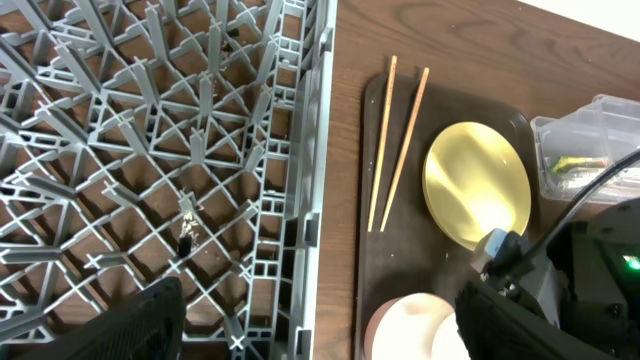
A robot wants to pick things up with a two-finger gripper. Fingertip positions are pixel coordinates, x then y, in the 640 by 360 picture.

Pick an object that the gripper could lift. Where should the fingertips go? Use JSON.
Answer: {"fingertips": [[60, 72], [95, 61]]}

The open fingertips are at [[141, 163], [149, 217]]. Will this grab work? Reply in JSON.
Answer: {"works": false, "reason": "slips"}

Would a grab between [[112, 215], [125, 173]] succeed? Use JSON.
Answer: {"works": true}

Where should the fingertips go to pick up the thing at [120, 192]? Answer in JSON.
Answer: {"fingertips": [[98, 185], [141, 202]]}

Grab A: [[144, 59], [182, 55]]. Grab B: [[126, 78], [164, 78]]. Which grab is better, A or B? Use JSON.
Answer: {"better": "B", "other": "misses"}

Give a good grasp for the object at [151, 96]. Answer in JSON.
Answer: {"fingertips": [[125, 83], [164, 76]]}

